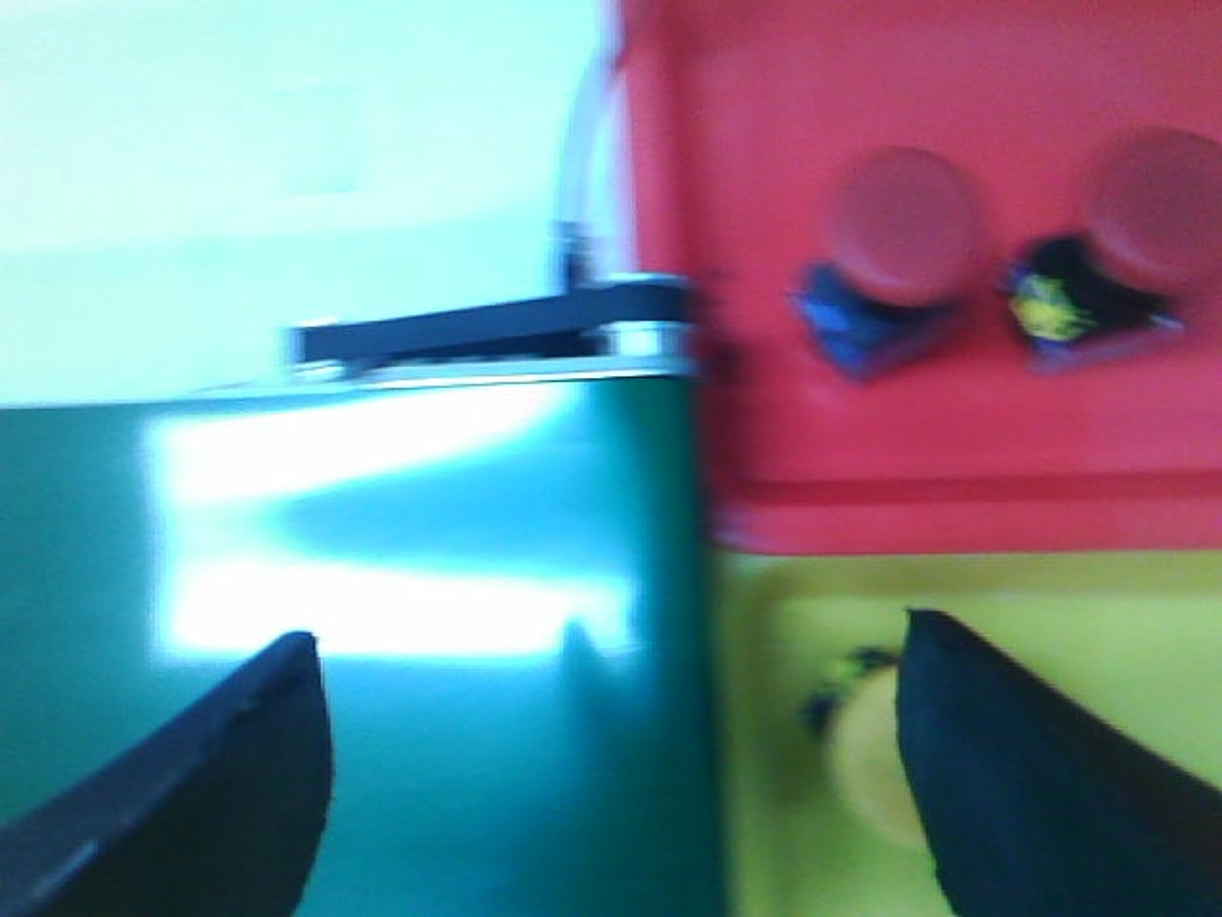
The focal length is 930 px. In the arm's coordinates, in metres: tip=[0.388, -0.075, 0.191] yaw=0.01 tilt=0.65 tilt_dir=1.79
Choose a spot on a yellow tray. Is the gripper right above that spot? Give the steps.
Yellow tray: pixel (1089, 640)
Spot straight below the gripper: (692, 694)
Error right in the picture ≈ 0.109 m
Error up in the picture ≈ 0.011 m
Picture right, in the arm's axes = (cos(yaw), sin(yaw)) = (cos(0.01), sin(0.01)) = (1.000, 0.010)
Picture up, in the arm's axes = (-sin(yaw), cos(yaw)) = (-0.010, 1.000)
Move = error right * picture right + error up * picture up = 0.109 * (1.000, 0.010) + 0.011 * (-0.010, 1.000) = (0.109, 0.012) m
Target = tip + move = (0.388, -0.075) + (0.109, 0.012) = (0.497, -0.063) m
Length of the move = sqrt(0.109^2 + 0.012^2) = 0.110 m
Lined up (within 0.02 m)? 0.110 >= 0.02, so no
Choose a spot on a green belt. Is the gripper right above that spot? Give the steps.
Green belt: pixel (382, 554)
Spot straight below the gripper: (692, 694)
Error right in the picture ≈ -0.074 m
Error up in the picture ≈ 0.035 m
Picture right, in the arm's axes = (cos(yaw), sin(yaw)) = (cos(0.01), sin(0.01)) = (1.000, 0.010)
Picture up, in the arm's axes = (-sin(yaw), cos(yaw)) = (-0.010, 1.000)
Move = error right * picture right + error up * picture up = -0.074 * (1.000, 0.010) + 0.035 * (-0.010, 1.000) = (-0.074, 0.034) m
Target = tip + move = (0.388, -0.075) + (-0.074, 0.034) = (0.314, -0.041) m
Length of the move = sqrt((-0.074)^2 + 0.034^2) = 0.081 m
Lined up (within 0.02 m)? 0.081 >= 0.02, so no
